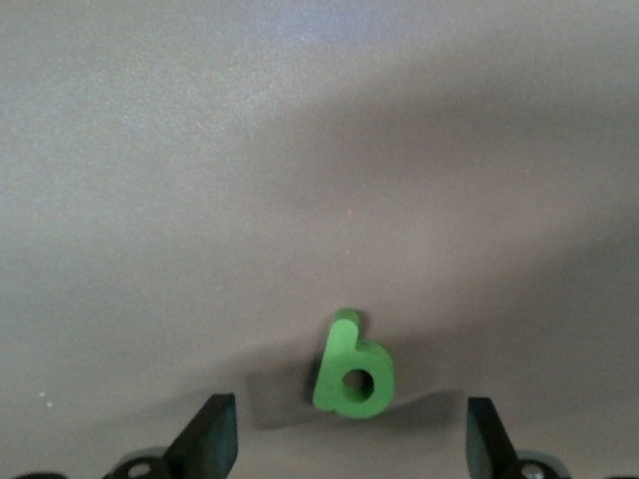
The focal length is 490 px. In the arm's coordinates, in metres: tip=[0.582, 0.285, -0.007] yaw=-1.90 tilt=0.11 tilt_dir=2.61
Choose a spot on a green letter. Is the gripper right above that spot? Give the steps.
Green letter: pixel (353, 368)
Where the gripper would land: (355, 415)
Offset right in the picture ≈ 0.001 m
Offset up in the picture ≈ 0.022 m
Picture right, in the arm's axes = (cos(yaw), sin(yaw)) = (cos(-1.90), sin(-1.90)) = (-0.323, -0.946)
Picture up, in the arm's axes = (-sin(yaw), cos(yaw)) = (0.946, -0.323)
Move = offset right × picture right + offset up × picture up = 0.001 × (-0.323, -0.946) + 0.022 × (0.946, -0.323) = (0.020, -0.008) m
Goal = tip + move = (0.582, 0.285) + (0.020, -0.008) = (0.602, 0.277) m
Length of the move = √(0.020² + (-0.008)²) = 0.022 m
Lined up (within 0.02 m)? 0.022 ≥ 0.02, so no
